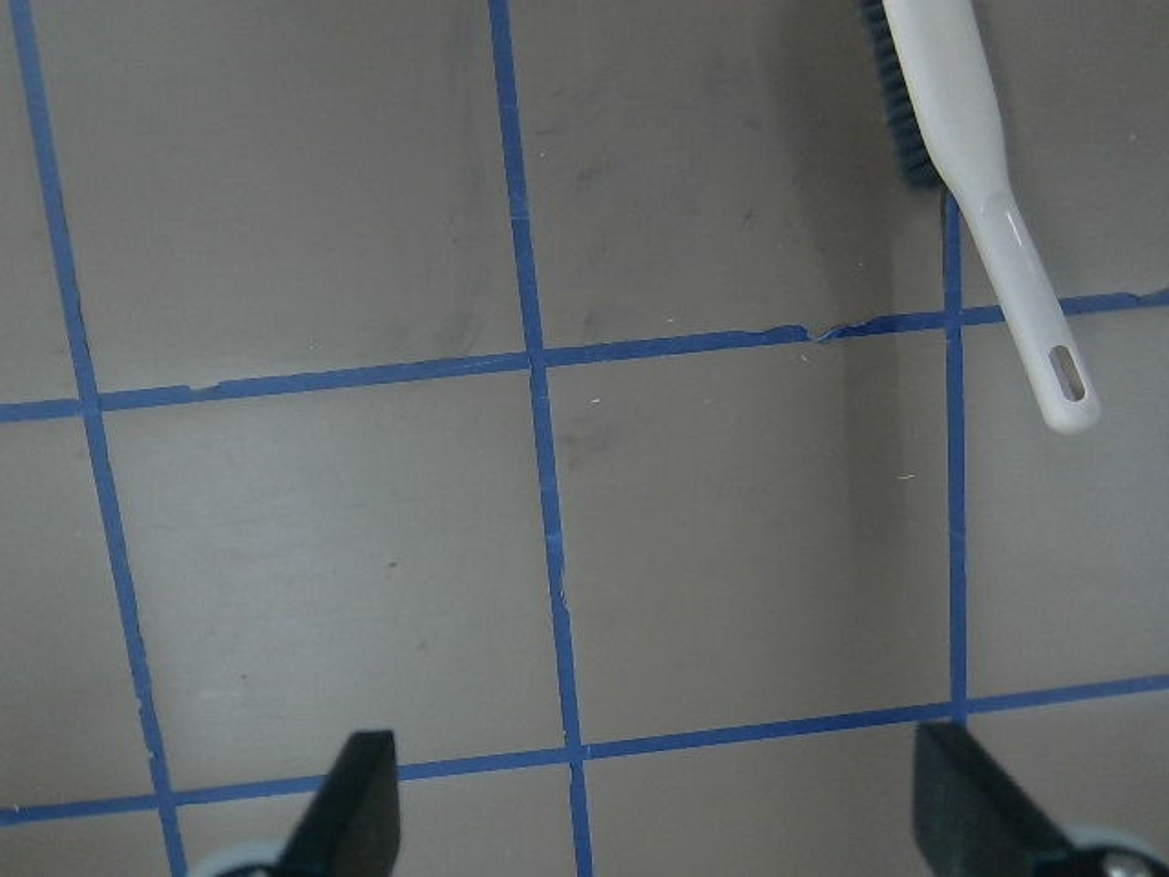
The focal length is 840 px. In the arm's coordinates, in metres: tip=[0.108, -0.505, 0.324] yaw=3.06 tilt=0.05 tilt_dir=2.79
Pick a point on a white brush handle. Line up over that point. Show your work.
White brush handle: pixel (936, 31)
Where the gripper would land: (585, 480)
Offset right in the picture ~ 0.168 m
Offset up in the picture ~ 0.223 m
Picture right, in the arm's axes = (cos(yaw), sin(yaw)) = (cos(3.06), sin(3.06)) = (-0.997, 0.082)
Picture up, in the arm's axes = (-sin(yaw), cos(yaw)) = (-0.082, -0.997)
Move = offset right * picture right + offset up * picture up = 0.168 * (-0.997, 0.082) + 0.223 * (-0.082, -0.997) = (-0.186, -0.209) m
New position = tip + move = (0.108, -0.505) + (-0.186, -0.209) = (-0.078, -0.714) m
Distance to move = sqrt((-0.186)**2 + (-0.209)**2) = 0.280 m
Lined up to begin with (within 0.02 m)? 0.280 >= 0.02, so no
